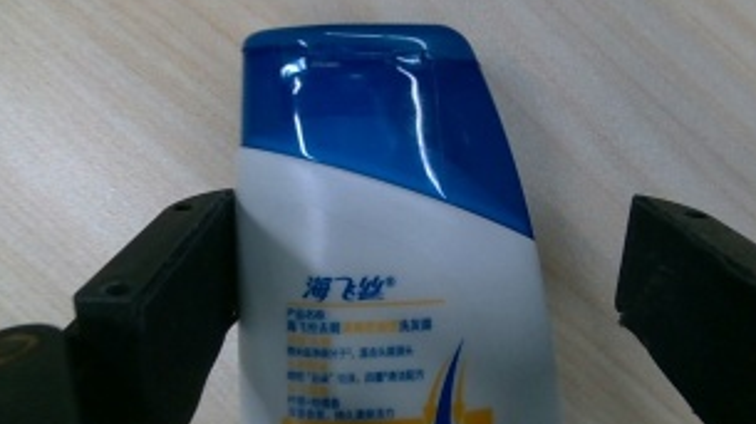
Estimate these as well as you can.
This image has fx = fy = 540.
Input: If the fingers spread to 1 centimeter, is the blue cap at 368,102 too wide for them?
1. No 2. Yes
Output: 2. Yes
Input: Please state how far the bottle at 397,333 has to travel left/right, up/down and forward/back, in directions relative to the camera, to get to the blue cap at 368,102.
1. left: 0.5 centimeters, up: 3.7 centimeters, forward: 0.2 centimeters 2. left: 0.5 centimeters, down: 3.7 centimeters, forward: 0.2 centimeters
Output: 1. left: 0.5 centimeters, up: 3.7 centimeters, forward: 0.2 centimeters
